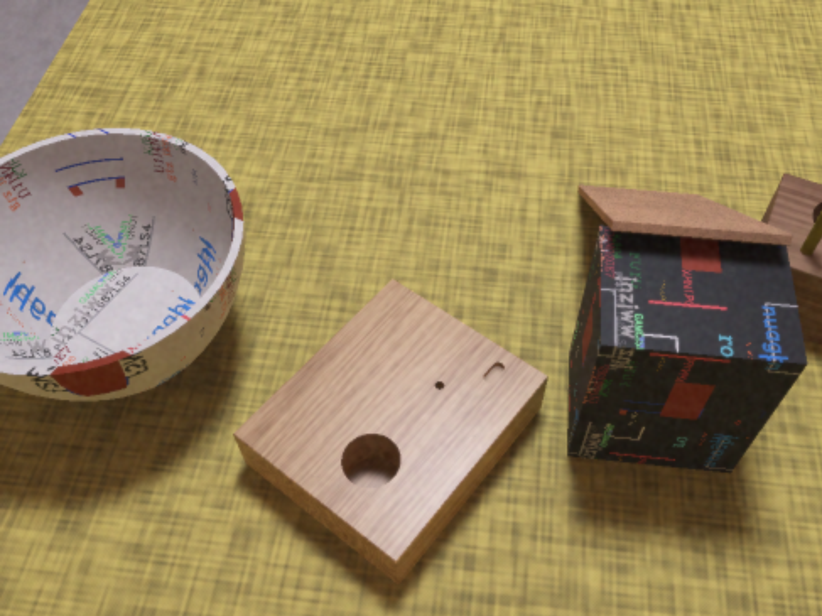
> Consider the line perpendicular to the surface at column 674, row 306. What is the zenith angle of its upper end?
0 degrees.
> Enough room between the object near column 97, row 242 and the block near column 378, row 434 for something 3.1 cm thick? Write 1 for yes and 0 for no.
1
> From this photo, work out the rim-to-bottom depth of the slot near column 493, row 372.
0.4 cm.
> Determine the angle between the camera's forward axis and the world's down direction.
36 degrees.
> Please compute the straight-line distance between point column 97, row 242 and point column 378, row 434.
22.6 cm.
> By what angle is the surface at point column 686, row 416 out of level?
90 degrees.
